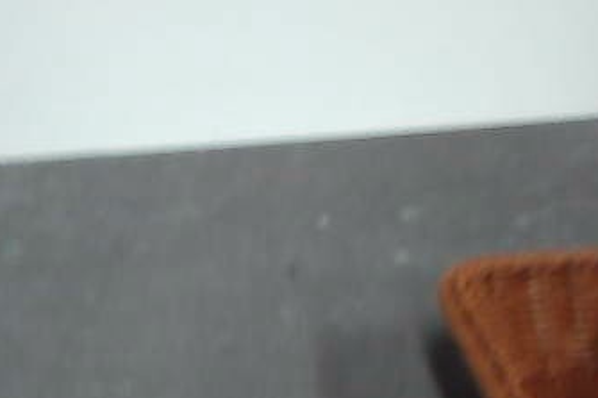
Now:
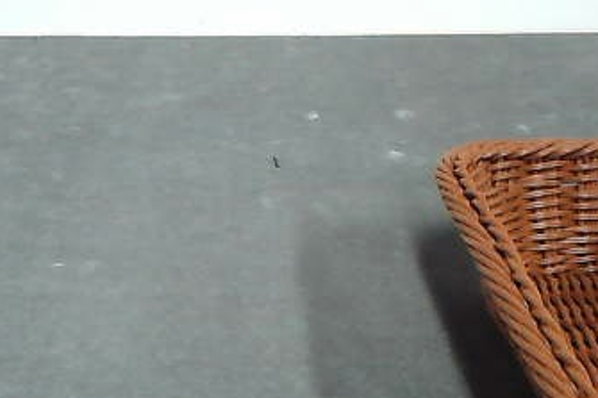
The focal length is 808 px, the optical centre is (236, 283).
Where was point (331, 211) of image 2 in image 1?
[345, 319]
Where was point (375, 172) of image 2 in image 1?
[385, 276]
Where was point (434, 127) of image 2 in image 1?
[438, 227]
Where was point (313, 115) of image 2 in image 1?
[324, 220]
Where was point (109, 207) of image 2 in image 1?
[141, 327]
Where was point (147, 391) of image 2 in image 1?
out of view
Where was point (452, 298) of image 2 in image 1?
out of view
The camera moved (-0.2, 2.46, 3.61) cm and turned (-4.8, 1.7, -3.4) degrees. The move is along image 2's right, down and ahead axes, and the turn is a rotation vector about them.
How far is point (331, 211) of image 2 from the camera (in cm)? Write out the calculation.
Match in image 1: (345, 319)
Lens distortion: small
Without the rotation = (345, 319) rotated by (4.8, -1.7, 3.4) degrees = (320, 257)
Shift in y = 257 - 211 = 46 px
Pixels from centre = 257 - 283 = -26 px
Depth = (focal length * move down - pixels from centre * move ahead) / shift = (808 * 2.46 - (-26) * 3.61) / 46 = (1987.68 - (-93.86)) / 46 = 2081.54 / 46 = 45.3 cm
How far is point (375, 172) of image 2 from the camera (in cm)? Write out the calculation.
Match in image 1: (385, 276)
Lens distortion: small
Without the rotation = (385, 276) rotated by (4.8, -1.7, 3.4) degrees = (363, 216)
Shift in y = 216 - 172 = 44 px
Pixels from centre = 216 - 283 = -67 px
Depth = (focal length * move down - pixels from centre * move ahead) / shift = (808 * 2.46 - (-67) * 3.61) / 44 = (1987.68 - (-241.87)) / 44 = 2229.55 / 44 = 50.7 cm
